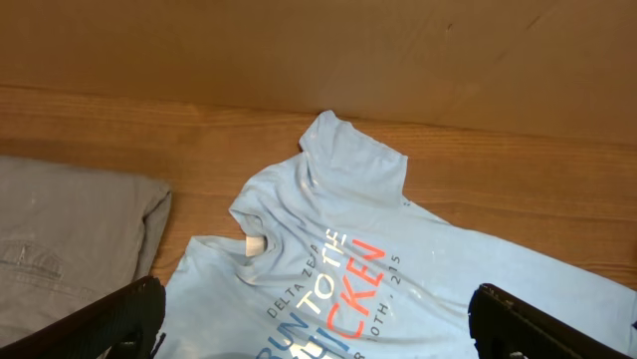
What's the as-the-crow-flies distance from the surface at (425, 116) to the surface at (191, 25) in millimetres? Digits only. 417
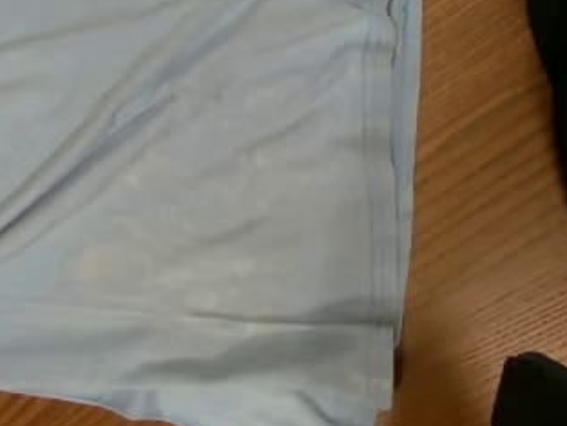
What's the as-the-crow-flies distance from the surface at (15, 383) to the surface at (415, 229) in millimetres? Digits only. 313
